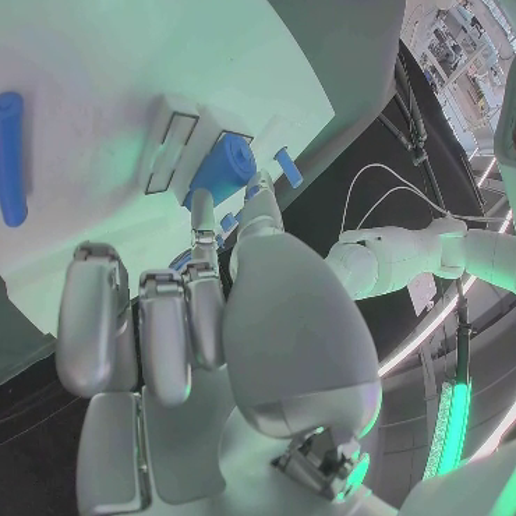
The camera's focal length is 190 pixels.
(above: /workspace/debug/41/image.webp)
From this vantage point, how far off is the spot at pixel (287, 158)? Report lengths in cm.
The spot at pixel (287, 158) sits about 21.5 cm away.
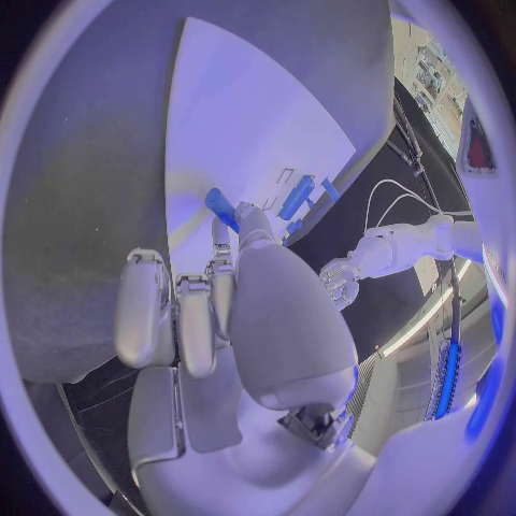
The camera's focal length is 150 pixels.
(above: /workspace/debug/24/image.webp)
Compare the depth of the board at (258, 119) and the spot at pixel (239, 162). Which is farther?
The spot at pixel (239, 162) is farther.
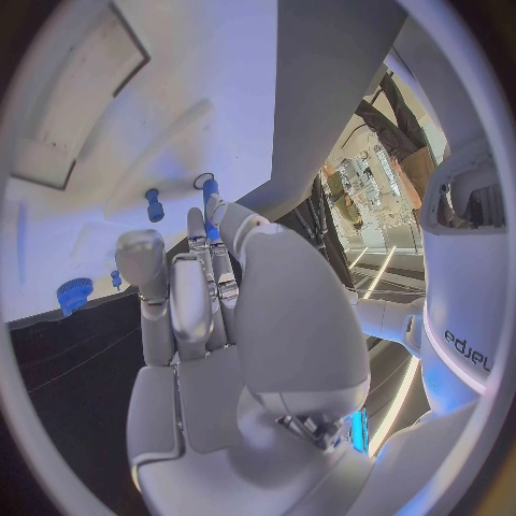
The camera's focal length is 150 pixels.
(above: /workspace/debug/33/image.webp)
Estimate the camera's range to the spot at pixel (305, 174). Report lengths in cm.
Around 29.7 cm.
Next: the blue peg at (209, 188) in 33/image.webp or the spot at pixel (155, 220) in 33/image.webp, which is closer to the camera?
That would be the spot at pixel (155, 220) in 33/image.webp.
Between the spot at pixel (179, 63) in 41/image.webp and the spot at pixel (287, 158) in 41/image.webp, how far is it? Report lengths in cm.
That's roughly 16.8 cm.
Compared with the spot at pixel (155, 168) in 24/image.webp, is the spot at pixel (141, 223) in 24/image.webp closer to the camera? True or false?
False
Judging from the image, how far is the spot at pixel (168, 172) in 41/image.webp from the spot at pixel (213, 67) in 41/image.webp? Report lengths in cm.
Roughly 5.9 cm in a straight line.
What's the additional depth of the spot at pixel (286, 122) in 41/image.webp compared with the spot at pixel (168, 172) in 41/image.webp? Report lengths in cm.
by 7.1 cm
